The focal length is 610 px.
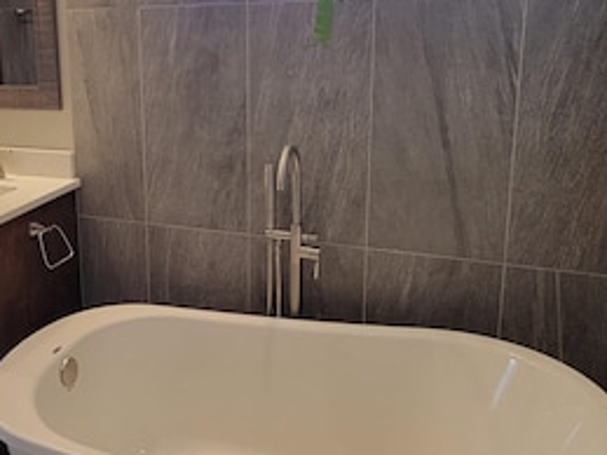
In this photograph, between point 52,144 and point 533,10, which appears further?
point 52,144

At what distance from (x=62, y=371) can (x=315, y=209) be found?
893mm

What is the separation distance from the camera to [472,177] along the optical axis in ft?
6.08

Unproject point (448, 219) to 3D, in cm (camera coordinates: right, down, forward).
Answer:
(39, -4, 190)

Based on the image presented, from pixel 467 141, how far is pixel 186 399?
3.72 ft

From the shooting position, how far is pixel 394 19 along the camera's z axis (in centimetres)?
176

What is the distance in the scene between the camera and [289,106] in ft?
6.19

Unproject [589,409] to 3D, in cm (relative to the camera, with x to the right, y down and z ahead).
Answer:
(59, 38, 157)

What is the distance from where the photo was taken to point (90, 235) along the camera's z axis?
7.06ft

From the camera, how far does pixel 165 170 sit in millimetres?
2031

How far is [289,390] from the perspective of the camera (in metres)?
1.92

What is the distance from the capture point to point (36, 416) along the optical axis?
1.37m

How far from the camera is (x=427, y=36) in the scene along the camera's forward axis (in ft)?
5.77

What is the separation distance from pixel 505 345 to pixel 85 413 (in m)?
1.15

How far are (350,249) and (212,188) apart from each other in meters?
0.48

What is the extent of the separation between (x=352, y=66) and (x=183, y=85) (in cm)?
54

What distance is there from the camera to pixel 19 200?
1.86 metres

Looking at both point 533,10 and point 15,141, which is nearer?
point 533,10

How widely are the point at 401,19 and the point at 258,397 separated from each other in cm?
118

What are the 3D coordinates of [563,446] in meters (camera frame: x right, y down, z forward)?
(0.54, 0.47, 1.59)
